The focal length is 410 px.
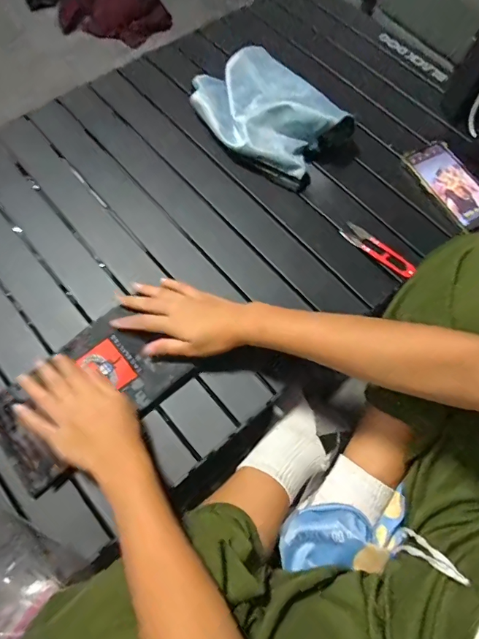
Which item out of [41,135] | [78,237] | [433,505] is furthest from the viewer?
[41,135]

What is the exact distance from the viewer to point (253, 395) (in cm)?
49.7

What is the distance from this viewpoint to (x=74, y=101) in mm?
677

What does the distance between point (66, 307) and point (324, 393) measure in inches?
14.25

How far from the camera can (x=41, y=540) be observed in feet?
1.387

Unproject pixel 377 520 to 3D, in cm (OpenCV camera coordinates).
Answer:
(16.3, 23.6, 48.3)

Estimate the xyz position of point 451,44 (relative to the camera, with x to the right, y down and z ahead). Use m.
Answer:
(0.513, -0.665, 0.993)

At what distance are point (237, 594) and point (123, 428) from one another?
0.181 meters

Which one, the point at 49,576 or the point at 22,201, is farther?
the point at 22,201

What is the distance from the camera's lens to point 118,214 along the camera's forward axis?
1.936 ft

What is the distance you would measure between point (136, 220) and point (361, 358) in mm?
374

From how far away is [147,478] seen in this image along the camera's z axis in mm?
375

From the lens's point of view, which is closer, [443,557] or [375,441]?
[443,557]

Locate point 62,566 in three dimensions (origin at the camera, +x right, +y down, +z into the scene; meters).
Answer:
(-0.180, 0.250, 0.417)

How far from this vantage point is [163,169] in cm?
62.9

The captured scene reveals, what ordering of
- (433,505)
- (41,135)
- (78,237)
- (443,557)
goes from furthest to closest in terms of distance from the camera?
(41,135) → (78,237) → (433,505) → (443,557)

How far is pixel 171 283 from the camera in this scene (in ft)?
1.712

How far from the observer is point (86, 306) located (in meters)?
0.536

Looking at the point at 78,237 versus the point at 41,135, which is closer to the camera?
the point at 78,237

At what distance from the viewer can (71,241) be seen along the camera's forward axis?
0.569 m

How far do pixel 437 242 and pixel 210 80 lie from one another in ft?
1.439

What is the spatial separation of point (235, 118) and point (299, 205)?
0.541 feet

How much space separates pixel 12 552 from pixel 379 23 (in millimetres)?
1372
